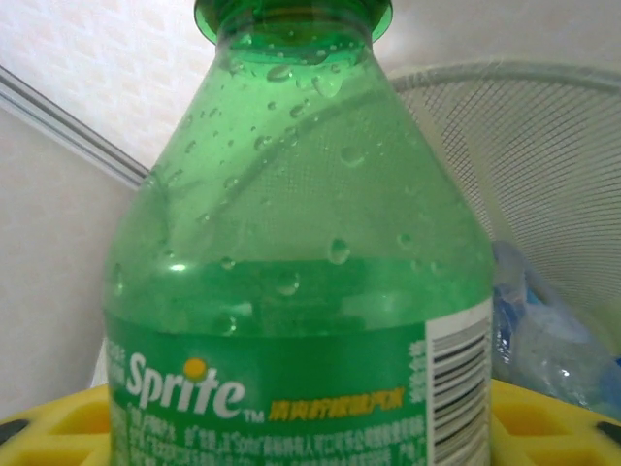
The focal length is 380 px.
Query: Find the distance between pixel (311, 142) and pixel (183, 157). Measure in centimeters. A rough figure will do. Just the number.
Result: 2
Query: Give me the depth of pixel (565, 181). Measure in centimeters. A rough figure will do. Just the number.
Result: 19
Query: How far away does pixel (313, 141) sit from the point where this was shot? Measure in centimeters. A rough figure will do. Just the number.
Result: 6
Query: Could you estimate how far pixel (311, 142) is from the camera? Measure in centimeters. A rough figure will do. Just the number.
Result: 6
Query: For this image, determine the depth of pixel (121, 195). Measure in centimeters. A rough figure will do. Just the number.
Result: 75
Query: Next: pixel (183, 157) or pixel (493, 110), which is closer to the camera?
Result: pixel (183, 157)
